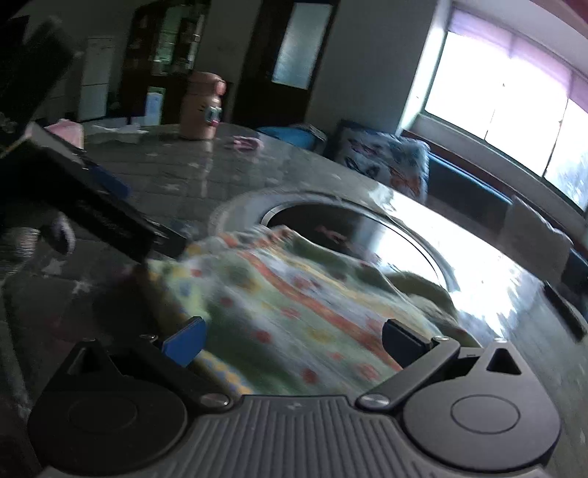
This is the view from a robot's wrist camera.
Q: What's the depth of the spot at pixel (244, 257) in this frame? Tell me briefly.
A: About 0.22 metres from the camera.
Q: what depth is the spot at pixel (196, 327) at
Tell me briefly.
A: Depth: 0.11 metres.
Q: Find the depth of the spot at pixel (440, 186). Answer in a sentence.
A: Its depth is about 1.59 metres.
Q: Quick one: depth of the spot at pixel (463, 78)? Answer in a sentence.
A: Its depth is about 1.80 metres.
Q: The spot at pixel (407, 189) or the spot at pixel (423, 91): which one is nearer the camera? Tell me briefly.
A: the spot at pixel (407, 189)
